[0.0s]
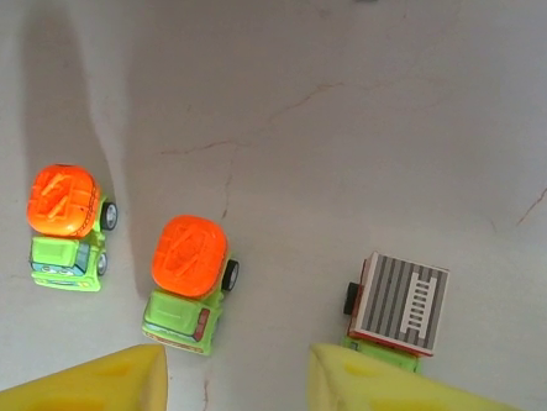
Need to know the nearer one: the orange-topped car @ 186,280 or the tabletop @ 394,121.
the orange-topped car
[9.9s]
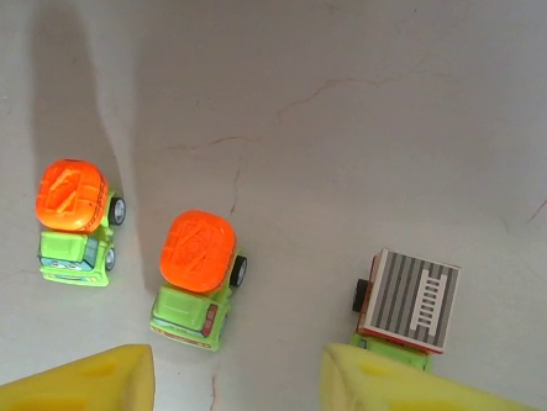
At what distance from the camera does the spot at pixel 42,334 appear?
It's about 20.7 cm away.
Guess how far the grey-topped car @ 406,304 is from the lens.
Roughly 16.4 cm.
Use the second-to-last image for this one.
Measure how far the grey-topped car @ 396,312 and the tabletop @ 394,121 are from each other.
My estimate is 9.6 cm.
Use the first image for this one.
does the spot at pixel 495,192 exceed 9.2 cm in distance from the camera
Yes
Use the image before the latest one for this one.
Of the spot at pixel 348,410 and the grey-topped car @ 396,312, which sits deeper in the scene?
The grey-topped car @ 396,312 is further.
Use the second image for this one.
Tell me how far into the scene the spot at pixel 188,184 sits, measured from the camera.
Looks like 22.2 cm.
